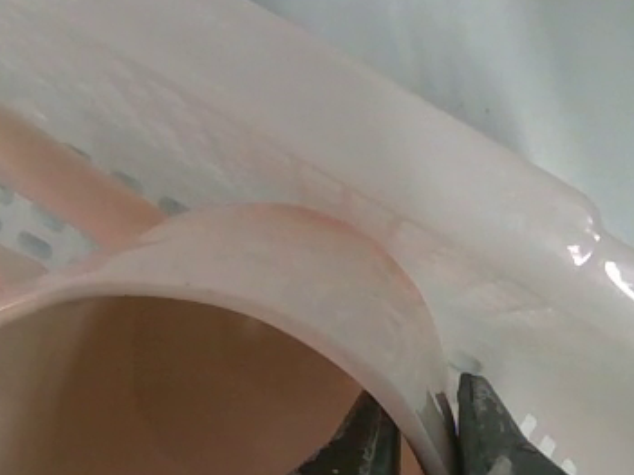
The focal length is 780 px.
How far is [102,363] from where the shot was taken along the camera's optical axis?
16.2cm

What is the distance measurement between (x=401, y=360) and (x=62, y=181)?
0.07 meters

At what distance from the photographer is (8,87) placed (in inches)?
9.44

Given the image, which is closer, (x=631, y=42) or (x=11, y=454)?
(x=11, y=454)

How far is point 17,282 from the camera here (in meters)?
0.12

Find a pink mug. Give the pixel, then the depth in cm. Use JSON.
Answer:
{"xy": [150, 358], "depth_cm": 17.4}

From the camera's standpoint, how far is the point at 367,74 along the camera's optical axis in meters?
0.13

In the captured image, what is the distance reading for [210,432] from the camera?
177 millimetres

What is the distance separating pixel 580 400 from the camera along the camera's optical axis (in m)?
0.22

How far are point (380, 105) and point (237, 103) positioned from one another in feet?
0.08

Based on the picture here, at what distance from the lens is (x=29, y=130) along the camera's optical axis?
0.14 metres

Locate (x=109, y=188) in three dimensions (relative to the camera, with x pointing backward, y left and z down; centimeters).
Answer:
(-14.7, 3.6, -0.8)

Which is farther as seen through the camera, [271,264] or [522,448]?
[271,264]

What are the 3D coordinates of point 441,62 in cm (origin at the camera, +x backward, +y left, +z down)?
(-22.3, -3.6, -5.0)

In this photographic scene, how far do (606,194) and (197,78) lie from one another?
5.39 inches

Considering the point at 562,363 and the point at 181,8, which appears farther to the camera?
the point at 562,363

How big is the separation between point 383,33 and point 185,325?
4.03 inches

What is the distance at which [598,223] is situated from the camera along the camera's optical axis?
0.12 meters
